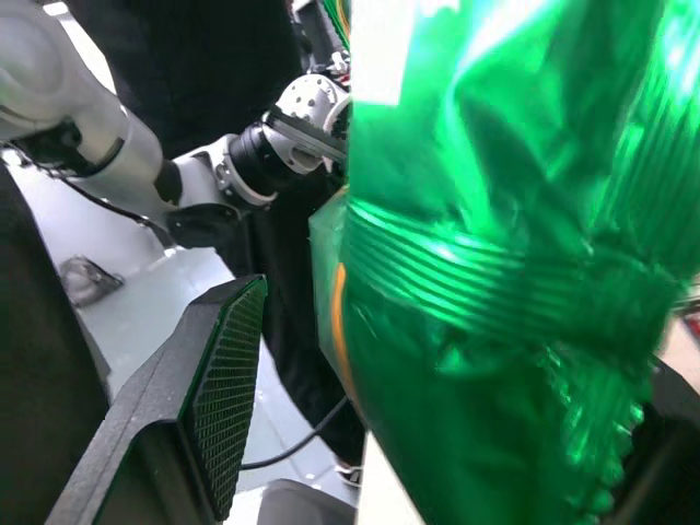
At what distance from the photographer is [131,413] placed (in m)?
0.06

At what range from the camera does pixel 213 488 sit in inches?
2.61

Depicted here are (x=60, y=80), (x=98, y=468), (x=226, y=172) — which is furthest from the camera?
(x=226, y=172)

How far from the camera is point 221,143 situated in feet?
1.19

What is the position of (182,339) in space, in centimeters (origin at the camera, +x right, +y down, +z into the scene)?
(-2.7, 1.3, 7.1)

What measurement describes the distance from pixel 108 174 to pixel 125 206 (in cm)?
4.3

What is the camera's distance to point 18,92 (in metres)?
0.22

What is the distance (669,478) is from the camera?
59mm

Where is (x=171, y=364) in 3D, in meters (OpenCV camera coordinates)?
(-0.027, 0.016, 0.066)

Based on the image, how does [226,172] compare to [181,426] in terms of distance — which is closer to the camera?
[181,426]

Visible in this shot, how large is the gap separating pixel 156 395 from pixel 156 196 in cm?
30.8

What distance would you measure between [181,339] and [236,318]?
0.038 feet

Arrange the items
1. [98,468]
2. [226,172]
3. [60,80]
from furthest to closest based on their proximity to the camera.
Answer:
[226,172]
[60,80]
[98,468]

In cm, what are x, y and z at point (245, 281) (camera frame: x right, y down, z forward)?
(-2.2, 0.4, 9.3)

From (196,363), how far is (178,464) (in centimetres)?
1.4

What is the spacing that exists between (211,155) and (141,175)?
0.07 m

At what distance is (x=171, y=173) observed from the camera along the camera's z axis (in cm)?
34.1

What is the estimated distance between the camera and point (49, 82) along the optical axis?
22.8 centimetres

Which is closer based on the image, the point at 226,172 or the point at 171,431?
the point at 171,431

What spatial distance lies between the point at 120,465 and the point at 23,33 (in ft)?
0.83

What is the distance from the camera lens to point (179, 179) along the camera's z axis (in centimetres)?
35.0

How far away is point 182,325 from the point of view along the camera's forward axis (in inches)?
2.93

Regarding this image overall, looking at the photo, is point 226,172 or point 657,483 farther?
point 226,172
